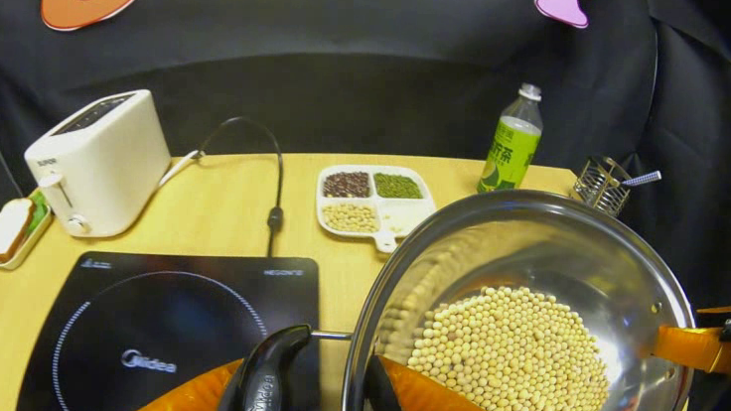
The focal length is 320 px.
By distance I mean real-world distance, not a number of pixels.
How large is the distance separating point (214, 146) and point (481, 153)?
547mm

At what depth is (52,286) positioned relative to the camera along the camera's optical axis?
9.08 inches

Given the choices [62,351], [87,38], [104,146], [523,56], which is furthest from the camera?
[523,56]

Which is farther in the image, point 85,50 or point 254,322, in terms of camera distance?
point 85,50

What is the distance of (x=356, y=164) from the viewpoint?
1.673ft

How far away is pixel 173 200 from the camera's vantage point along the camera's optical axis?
0.39 metres

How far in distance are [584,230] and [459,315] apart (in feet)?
0.40

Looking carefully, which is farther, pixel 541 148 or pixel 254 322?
pixel 541 148

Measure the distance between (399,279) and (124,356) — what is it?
0.699 ft

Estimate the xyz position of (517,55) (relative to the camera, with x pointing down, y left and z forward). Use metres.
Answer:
(-0.339, -0.312, 0.512)

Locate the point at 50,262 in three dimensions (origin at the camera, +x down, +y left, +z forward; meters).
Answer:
(0.077, 0.413, 0.257)

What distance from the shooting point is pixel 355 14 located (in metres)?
0.44

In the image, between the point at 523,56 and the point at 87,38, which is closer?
the point at 87,38

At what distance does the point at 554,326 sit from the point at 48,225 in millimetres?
648

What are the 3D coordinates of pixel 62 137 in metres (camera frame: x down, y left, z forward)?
(-0.105, 0.352, 0.239)

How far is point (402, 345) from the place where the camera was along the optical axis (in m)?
0.18

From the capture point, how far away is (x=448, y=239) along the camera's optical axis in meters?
0.18

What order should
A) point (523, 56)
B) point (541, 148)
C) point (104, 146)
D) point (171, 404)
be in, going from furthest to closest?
point (541, 148)
point (523, 56)
point (104, 146)
point (171, 404)

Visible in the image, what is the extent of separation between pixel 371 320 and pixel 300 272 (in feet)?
0.48

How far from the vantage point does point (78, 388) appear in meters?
0.12

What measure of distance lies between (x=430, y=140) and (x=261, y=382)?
1.940 feet

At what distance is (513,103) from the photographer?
35.0 centimetres

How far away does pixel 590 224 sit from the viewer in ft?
0.64
